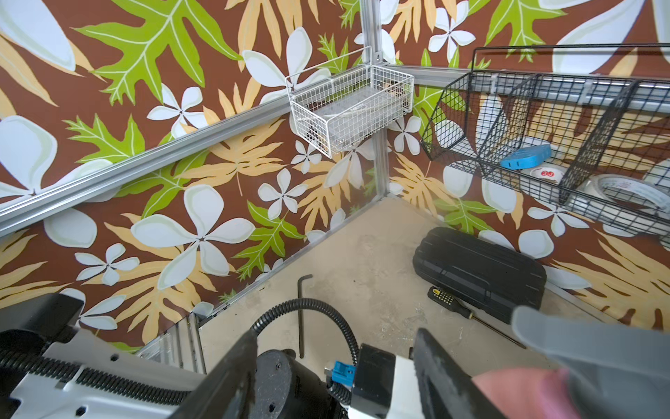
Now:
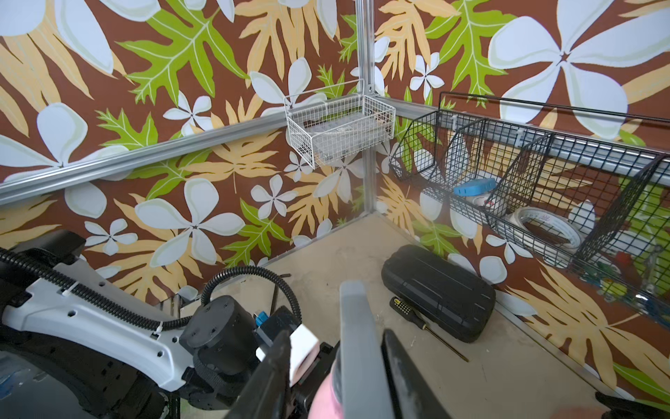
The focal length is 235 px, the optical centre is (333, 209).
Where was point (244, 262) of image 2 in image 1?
[258, 268]
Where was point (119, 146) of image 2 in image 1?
[100, 161]
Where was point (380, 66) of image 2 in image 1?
[389, 28]
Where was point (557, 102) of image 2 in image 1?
[638, 40]
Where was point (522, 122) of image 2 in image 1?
[586, 73]
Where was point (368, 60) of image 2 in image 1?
[373, 23]
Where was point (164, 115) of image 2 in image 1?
[149, 116]
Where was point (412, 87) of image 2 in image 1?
[432, 48]
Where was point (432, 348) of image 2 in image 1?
[483, 338]
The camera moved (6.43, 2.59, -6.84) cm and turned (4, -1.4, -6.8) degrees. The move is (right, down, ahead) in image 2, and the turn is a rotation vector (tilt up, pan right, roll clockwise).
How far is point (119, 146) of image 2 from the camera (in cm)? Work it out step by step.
In image 1: (100, 161)
Lens distortion: small
Without the rotation = (100, 161) rotated by (-4, 1.4, 6.8) degrees = (121, 153)
Disparity in y = 153 - 146 = 7 px, too small to triangulate
Depth ~ 50.5 cm
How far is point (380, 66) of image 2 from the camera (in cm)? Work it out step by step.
In image 1: (389, 28)
Lens distortion: small, but non-square pixels can throw off triangulation
Depth ~ 67.6 cm
